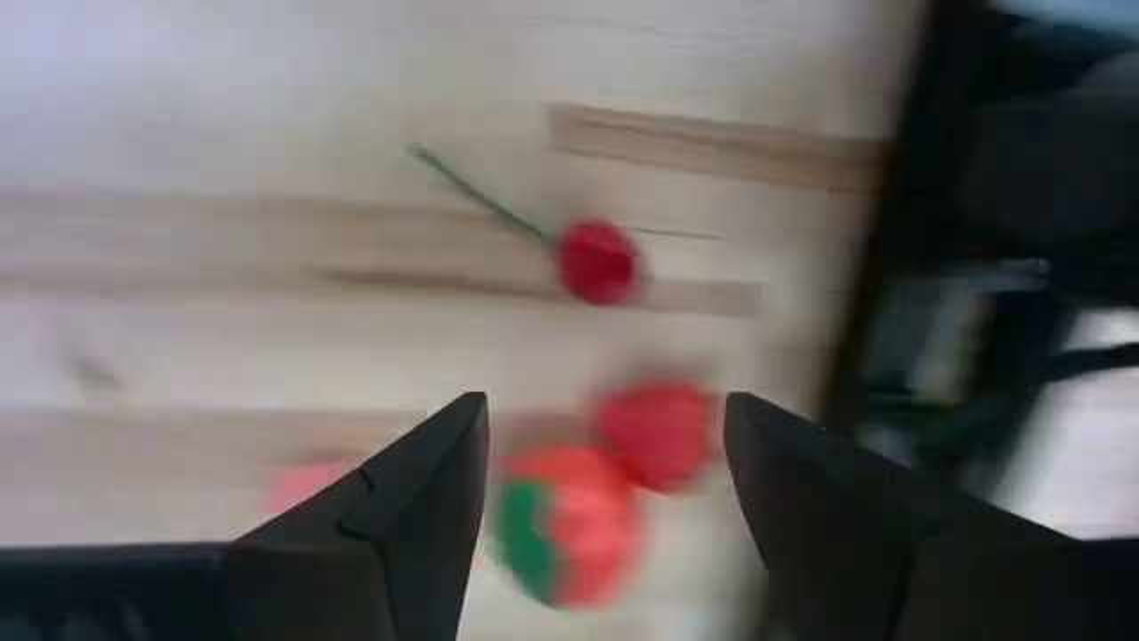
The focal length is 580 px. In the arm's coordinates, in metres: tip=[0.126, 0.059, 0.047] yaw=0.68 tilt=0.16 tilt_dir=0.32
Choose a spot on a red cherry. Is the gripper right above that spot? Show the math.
Red cherry: pixel (598, 259)
Where the gripper would land: (570, 298)
Error right in the picture ≈ 0.007 m
Error up in the picture ≈ 0.014 m
Picture right, in the arm's axes = (cos(yaw), sin(yaw)) = (cos(0.68), sin(0.68)) = (0.778, 0.629)
Picture up, in the arm's axes = (-sin(yaw), cos(yaw)) = (-0.629, 0.778)
Move = error right × picture right + error up × picture up = 0.007 × (0.778, 0.629) + 0.014 × (-0.629, 0.778) = (-0.003, 0.015) m
New position = tip + move = (0.126, 0.059) + (-0.003, 0.015) = (0.123, 0.074) m
Length of the move = √((-0.003)² + 0.015²) = 0.015 m
Lined up (within 0.02 m)? 0.015 < 0.02, so yes
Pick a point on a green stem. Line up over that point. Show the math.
Green stem: pixel (417, 150)
Where the gripper would land: (570, 298)
Error right in the picture ≈ -0.039 m
Error up in the picture ≈ 0.041 m
Picture right, in the arm's axes = (cos(yaw), sin(yaw)) = (cos(0.68), sin(0.68)) = (0.778, 0.629)
Picture up, in the arm's axes = (-sin(yaw), cos(yaw)) = (-0.629, 0.778)
Move = error right × picture right + error up × picture up = -0.039 × (0.778, 0.629) + 0.041 × (-0.629, 0.778) = (-0.056, 0.007) m
New position = tip + move = (0.126, 0.059) + (-0.056, 0.007) = (0.070, 0.066) m
Length of the move = √((-0.056)² + 0.007²) = 0.056 m
Lined up to begin with (within 0.02 m)? 0.056 ≥ 0.02, so no
